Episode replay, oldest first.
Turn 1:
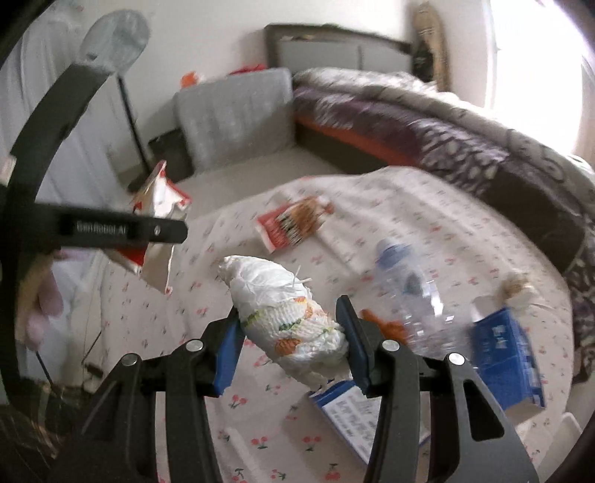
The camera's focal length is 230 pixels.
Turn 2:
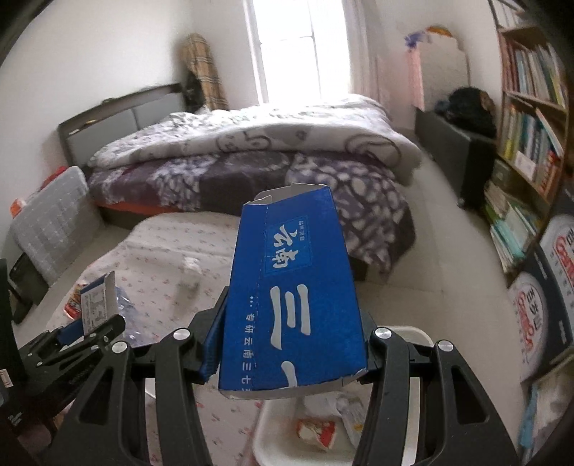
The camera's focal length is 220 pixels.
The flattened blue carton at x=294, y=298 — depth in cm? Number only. 8.9
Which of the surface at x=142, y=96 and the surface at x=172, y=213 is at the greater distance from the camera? surface at x=142, y=96
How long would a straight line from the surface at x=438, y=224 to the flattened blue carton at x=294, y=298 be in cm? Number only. 100.6
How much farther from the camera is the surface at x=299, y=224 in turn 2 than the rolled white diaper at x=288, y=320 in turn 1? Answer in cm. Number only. 2.6
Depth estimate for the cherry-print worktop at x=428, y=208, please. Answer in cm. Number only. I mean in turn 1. 33.2
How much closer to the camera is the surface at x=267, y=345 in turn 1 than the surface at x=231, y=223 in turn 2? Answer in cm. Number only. 42.7
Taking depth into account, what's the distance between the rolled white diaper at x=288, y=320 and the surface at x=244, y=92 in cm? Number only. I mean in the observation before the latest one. 127.5
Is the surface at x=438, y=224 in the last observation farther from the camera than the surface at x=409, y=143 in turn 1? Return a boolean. true
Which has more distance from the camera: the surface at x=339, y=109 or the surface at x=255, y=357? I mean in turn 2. surface at x=339, y=109
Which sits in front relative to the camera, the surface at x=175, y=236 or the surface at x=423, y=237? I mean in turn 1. surface at x=175, y=236
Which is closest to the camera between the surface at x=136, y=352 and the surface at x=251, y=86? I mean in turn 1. surface at x=136, y=352
